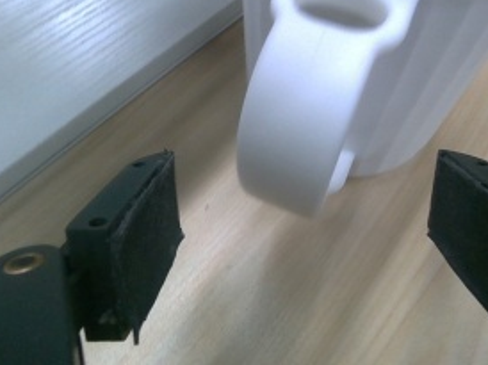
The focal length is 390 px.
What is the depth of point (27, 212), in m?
0.140
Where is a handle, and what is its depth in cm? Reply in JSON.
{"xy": [341, 11], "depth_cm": 8.3}
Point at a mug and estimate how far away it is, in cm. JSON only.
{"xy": [394, 8], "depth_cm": 7.5}
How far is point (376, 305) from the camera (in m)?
0.128
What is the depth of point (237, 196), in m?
0.148
